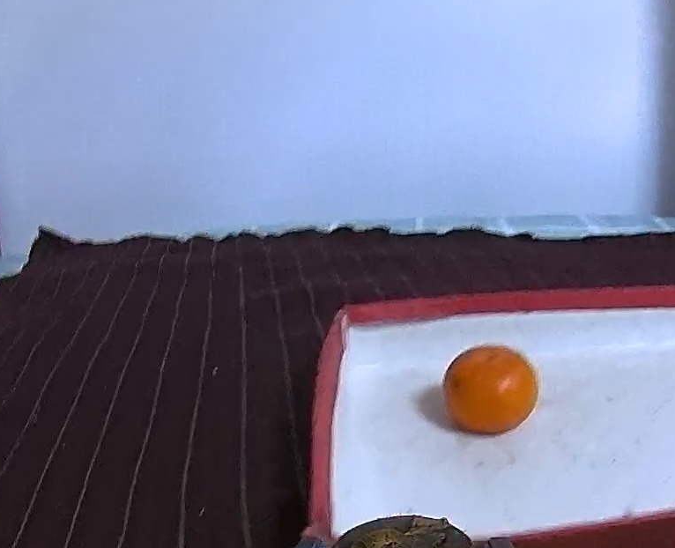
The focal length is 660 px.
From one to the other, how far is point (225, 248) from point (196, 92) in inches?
18.00

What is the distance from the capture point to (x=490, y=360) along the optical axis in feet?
0.935

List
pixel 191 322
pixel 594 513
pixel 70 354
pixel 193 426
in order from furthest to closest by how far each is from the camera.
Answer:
pixel 191 322 → pixel 70 354 → pixel 193 426 → pixel 594 513

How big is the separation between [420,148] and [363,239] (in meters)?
0.369

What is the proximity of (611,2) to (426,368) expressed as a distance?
73.7 centimetres

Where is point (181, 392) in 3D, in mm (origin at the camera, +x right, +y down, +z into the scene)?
(-86, 63, 351)

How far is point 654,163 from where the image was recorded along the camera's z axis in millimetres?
881

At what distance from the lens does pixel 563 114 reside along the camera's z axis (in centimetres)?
89.3

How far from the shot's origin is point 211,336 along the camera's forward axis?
1.389 feet

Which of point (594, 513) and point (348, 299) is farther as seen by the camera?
point (348, 299)

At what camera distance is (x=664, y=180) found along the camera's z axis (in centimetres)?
88.4

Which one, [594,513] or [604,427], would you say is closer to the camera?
[594,513]

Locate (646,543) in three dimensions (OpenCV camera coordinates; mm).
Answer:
(94, 80, 173)

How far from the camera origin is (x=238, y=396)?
342 mm

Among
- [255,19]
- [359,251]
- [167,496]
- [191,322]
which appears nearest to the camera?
[167,496]

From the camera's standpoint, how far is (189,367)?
381 mm

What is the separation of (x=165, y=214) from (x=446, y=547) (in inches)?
39.04

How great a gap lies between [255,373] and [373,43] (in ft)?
2.252

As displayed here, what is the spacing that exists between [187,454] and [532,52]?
2.589 feet

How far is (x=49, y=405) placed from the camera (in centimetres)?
35.0

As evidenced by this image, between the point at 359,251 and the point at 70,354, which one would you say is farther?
the point at 359,251

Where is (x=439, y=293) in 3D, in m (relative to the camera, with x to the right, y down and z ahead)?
(0.073, 0.014, 0.470)

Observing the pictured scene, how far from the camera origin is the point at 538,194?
3.067ft
